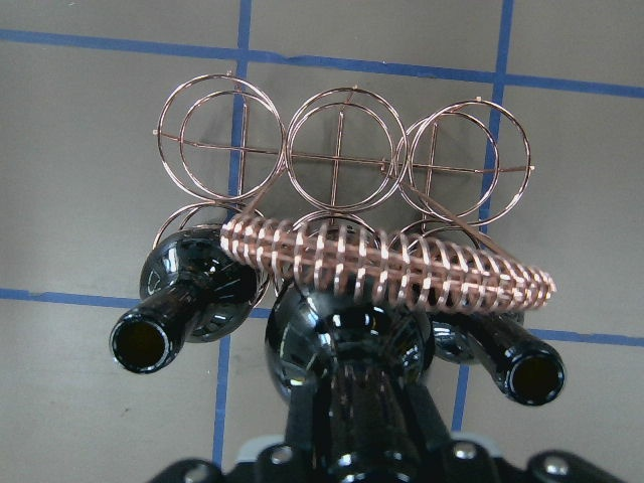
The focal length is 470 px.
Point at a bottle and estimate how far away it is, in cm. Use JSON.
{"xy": [197, 294], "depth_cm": 22.7}
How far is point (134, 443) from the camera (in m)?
0.468
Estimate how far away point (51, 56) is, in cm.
41.8
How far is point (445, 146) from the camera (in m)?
0.433
